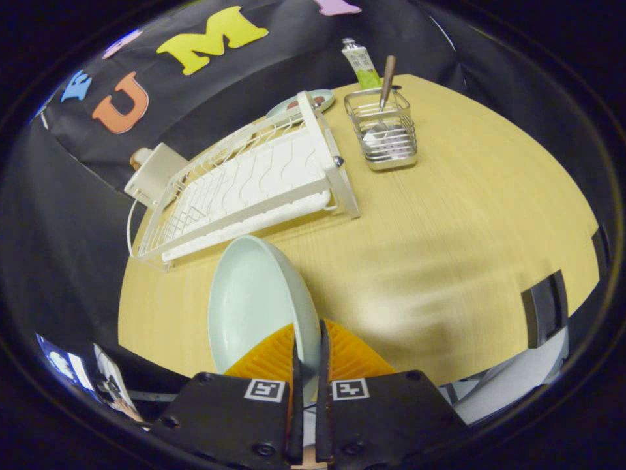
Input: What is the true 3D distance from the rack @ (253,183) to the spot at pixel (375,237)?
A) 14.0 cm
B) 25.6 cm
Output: B) 25.6 cm
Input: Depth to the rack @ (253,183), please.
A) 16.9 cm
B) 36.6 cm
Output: B) 36.6 cm
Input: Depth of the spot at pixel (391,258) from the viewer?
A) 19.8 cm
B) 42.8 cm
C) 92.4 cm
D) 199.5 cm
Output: A) 19.8 cm
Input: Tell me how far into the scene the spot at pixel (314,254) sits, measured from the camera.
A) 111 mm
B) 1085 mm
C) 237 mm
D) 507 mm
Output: C) 237 mm
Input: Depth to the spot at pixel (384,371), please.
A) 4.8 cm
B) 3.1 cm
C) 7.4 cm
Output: C) 7.4 cm
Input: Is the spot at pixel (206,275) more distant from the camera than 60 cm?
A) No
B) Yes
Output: A) No
